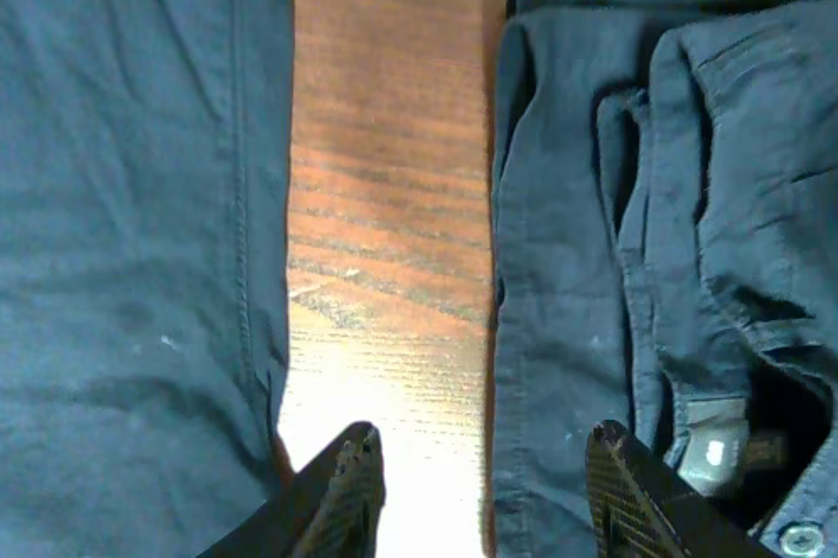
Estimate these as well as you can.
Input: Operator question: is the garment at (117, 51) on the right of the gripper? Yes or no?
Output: no
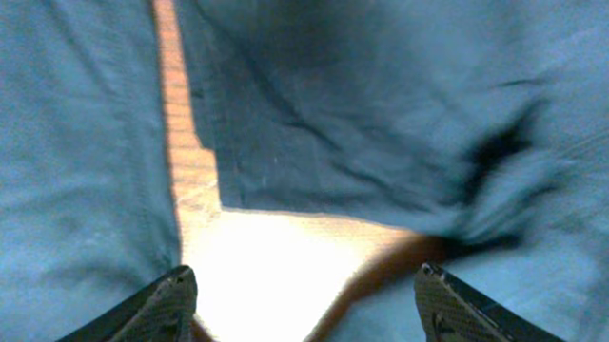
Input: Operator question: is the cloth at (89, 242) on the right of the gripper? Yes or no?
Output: no
